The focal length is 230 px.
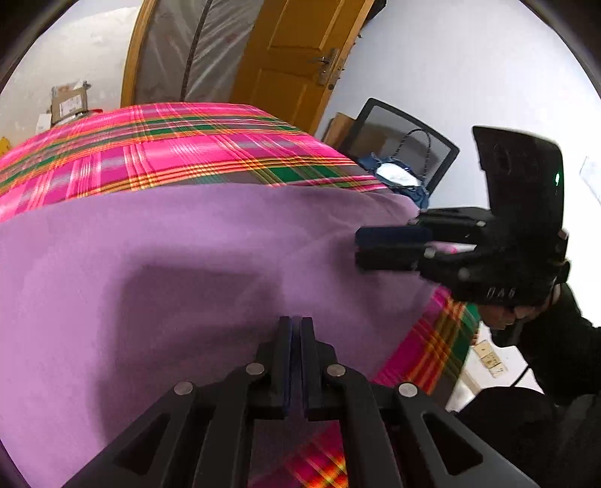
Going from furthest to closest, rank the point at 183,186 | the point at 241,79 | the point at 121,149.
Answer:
1. the point at 241,79
2. the point at 121,149
3. the point at 183,186

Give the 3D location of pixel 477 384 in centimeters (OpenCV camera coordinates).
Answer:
(97.7, 65.5, 83.0)

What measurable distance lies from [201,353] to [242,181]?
0.618 ft

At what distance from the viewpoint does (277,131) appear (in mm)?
411

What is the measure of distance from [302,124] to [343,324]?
0.981m

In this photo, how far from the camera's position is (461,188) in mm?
739

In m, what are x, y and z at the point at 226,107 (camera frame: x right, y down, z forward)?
(-0.189, -0.413, 0.484)

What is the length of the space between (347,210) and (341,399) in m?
0.190

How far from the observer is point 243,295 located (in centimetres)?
12.6

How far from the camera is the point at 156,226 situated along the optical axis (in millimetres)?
126

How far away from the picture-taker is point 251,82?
1114mm

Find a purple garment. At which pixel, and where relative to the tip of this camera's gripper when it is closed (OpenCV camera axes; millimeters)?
[195,255], offset (-61, -39, -2)

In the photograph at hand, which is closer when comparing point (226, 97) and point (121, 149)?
point (121, 149)

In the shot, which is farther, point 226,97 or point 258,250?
point 226,97

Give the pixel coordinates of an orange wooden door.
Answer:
[293,60]

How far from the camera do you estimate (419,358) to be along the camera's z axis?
0.485 ft

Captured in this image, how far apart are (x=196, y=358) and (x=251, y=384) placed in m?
0.043

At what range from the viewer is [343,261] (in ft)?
0.562

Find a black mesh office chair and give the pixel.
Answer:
[406,143]

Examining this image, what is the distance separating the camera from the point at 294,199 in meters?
0.195
